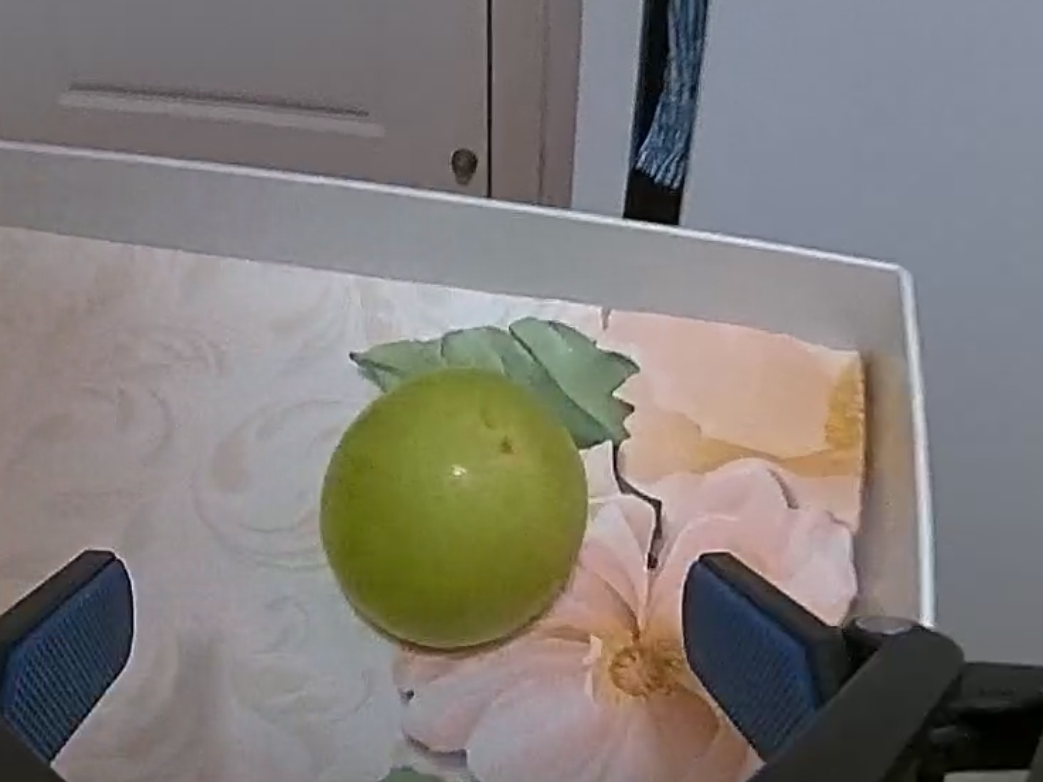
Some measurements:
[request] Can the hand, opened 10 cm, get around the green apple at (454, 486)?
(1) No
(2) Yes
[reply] 2
